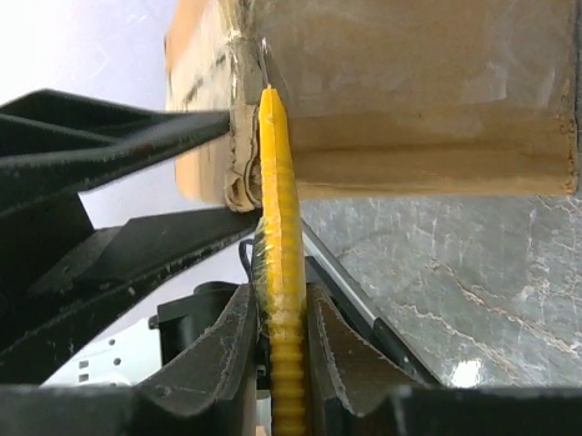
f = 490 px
The depth at the brown cardboard box at (420, 38) is seven inches.
Of point (40, 342) and point (339, 240), the more remote from the camera is point (339, 240).
The depth at point (445, 69) is seven inches.
Seen from the camera, point (320, 114) lies at a depth of six inches.
From the lens, point (96, 130) is about seven inches away.
